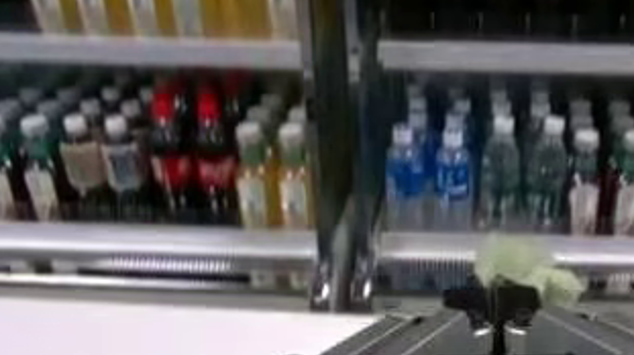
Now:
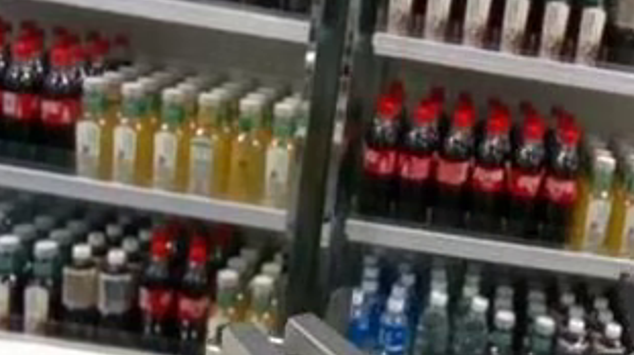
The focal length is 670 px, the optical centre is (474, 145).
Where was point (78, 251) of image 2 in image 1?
[70, 124]
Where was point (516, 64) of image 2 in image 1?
out of view
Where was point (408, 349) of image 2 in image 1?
[474, 189]
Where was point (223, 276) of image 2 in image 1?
[243, 132]
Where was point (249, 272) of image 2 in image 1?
[274, 122]
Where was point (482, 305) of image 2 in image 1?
[556, 125]
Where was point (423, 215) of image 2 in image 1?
[472, 23]
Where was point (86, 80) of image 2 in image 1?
out of view
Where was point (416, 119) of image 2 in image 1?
out of view
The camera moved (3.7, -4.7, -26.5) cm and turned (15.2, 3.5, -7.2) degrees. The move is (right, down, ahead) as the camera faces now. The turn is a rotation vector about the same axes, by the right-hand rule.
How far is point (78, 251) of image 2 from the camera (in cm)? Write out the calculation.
Match in image 1: (70, 124)
Lens distortion: small
Without the rotation = (70, 124) rotated by (-15.2, -3.5, 7.2) degrees = (-1, 250)
Shift in x = -1 − 78 = -79 px
Pixels from centre = -1 − 474 = -475 px
Depth = (focal length × move right − pixels from centre × move ahead) / shift = (670 × 3.7 − (-475) × (-26.5)) / (-79) = (2479 − 12587.5) / (-79) = -10108.5 / (-79) = 128.0 cm
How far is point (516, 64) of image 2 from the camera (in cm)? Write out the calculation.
Match in image 1: out of view, so can't triangulate
Depth by eye ≈ 125.4 cm
